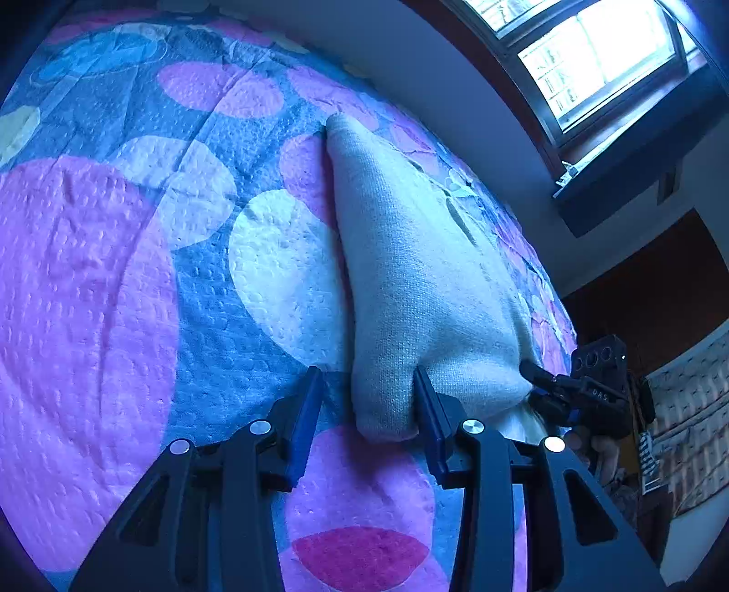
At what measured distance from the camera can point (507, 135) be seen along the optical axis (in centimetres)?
66.8

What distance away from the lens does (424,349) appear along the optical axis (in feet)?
0.396

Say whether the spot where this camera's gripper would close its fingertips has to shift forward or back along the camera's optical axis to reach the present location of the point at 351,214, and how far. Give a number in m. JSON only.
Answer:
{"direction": "forward", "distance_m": 0.031}

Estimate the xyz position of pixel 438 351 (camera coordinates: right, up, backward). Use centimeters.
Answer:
(3.5, -2.2, -12.8)

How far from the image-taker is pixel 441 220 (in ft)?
0.716

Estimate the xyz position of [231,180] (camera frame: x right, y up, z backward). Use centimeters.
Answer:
(-7.5, 7.0, -13.4)

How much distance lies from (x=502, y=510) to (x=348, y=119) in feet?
0.976

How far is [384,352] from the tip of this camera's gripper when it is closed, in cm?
2.3

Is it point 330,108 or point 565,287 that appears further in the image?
point 565,287

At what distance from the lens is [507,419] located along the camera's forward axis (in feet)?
0.641

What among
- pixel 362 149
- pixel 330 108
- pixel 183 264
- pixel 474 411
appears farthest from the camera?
pixel 330 108

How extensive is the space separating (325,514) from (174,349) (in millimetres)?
81

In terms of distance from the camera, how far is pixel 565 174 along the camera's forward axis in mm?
760

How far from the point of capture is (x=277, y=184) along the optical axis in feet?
0.517

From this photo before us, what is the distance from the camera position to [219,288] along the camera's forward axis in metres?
0.105

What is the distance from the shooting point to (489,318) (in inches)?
6.61

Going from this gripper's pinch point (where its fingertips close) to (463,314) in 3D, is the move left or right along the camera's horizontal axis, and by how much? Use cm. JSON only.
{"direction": "right", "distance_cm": 5.3}

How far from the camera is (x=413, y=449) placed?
12.6 cm

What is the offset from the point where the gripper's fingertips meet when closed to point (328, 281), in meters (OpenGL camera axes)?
(-0.019, 0.047, -0.018)

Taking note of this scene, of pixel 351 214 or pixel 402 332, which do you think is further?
pixel 351 214

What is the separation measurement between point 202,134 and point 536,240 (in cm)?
144.8

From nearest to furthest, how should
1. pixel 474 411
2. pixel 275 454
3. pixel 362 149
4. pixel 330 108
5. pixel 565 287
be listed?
pixel 275 454
pixel 474 411
pixel 362 149
pixel 330 108
pixel 565 287

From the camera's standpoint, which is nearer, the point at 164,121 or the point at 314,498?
the point at 314,498

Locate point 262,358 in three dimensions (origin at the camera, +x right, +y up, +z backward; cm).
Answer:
(-4.0, -2.1, -10.4)

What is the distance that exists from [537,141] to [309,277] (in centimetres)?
99.4

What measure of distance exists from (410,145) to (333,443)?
16.59 inches

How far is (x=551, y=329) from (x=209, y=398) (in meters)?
0.582
